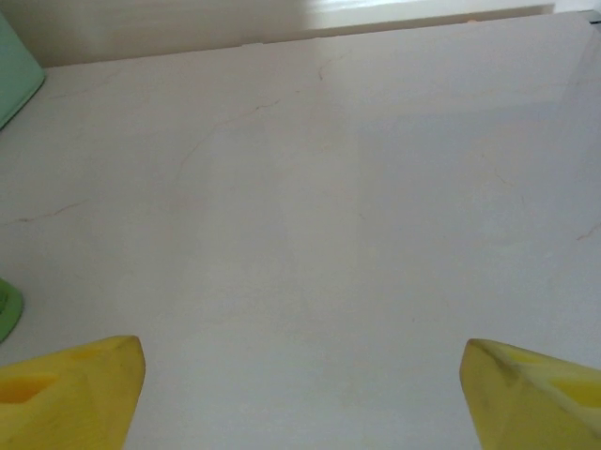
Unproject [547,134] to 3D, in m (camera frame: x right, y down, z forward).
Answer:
(0.166, -0.061, 0.244)

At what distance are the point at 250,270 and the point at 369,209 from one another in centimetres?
7.9

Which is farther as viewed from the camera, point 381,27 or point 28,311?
point 381,27

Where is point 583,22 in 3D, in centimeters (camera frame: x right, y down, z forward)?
(25.9, -18.4, 33.3)

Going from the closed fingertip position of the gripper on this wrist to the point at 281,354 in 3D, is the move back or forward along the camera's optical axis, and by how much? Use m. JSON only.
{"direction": "forward", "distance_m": 0.076}

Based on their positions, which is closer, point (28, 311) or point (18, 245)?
point (28, 311)

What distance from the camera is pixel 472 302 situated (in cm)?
17.6

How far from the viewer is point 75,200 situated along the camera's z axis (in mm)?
258

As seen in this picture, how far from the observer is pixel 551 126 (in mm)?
249

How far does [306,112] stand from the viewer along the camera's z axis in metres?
0.293

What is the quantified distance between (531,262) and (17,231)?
31.2 cm

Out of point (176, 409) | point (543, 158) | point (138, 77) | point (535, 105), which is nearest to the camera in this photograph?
point (176, 409)

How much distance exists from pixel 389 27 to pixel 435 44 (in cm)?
7.7

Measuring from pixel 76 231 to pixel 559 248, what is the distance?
0.283 m

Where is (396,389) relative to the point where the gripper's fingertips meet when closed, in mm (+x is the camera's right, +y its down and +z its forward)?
(40, 36, 61)

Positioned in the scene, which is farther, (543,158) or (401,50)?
(401,50)

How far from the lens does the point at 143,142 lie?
11.57 inches

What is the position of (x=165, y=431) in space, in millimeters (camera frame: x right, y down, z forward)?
(-56, 88, 155)

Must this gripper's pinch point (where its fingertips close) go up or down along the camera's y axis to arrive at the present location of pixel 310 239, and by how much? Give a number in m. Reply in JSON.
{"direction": "up", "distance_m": 0.025}

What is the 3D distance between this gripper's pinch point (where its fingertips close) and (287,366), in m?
0.079

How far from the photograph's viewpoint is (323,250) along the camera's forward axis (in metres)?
0.205

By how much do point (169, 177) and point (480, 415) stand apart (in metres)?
0.235

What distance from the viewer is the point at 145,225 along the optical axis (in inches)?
9.20

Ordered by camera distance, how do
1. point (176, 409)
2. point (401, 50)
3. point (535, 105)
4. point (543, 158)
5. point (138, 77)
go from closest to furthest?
point (176, 409) → point (543, 158) → point (535, 105) → point (401, 50) → point (138, 77)

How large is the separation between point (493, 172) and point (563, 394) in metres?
0.190

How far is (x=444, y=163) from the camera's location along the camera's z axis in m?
0.238

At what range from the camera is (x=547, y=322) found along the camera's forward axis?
16.5 centimetres
